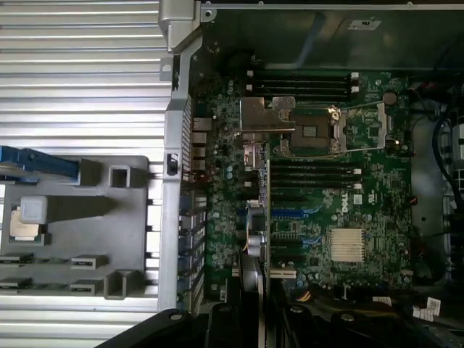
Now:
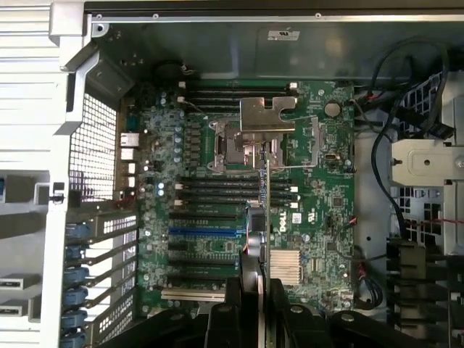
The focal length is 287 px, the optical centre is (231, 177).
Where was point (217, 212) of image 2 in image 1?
[282, 193]
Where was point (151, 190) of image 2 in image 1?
[219, 173]
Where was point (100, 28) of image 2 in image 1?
[208, 14]
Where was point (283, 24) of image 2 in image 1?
[371, 13]
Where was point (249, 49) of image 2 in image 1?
[325, 39]
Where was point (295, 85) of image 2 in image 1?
[357, 74]
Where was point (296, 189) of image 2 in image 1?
[359, 171]
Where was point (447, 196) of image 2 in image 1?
out of view
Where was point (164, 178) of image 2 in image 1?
[231, 162]
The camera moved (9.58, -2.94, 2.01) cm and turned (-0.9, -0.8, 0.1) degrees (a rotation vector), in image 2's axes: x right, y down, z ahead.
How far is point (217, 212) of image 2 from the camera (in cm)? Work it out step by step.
Same point in image 1: (282, 193)
Lens distortion: small
Corrected for the turn = (282, 193) rotated by (0.9, 0.8, -0.1) degrees = (286, 188)
Shift in x = 286 − 217 = 69 px
Pixels from centre = 286 − 231 = 55 px
Depth = (focal length × move right − pixels from centre × move ahead) ÷ shift = (287 × 9.58 − 55 × 2.01) ÷ 69 = (2749.46 − 110.55) ÷ 69 = 2638.91 ÷ 69 = 38.2 cm
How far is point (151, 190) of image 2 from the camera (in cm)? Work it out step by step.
Same point in image 1: (219, 173)
Lens distortion: small
Corrected for the turn = (219, 173) rotated by (0.9, 0.8, -0.1) degrees = (223, 169)
Shift in x = 223 − 151 = 72 px
Pixels from centre = 223 − 231 = -8 px
Depth = (focal length × move right − pixels from centre × move ahead) ÷ shift = (287 × 9.58 − (-8) × 2.01) ÷ 72 = (2749.46 − (-16.08)) ÷ 72 = 2765.54 ÷ 72 = 38.4 cm
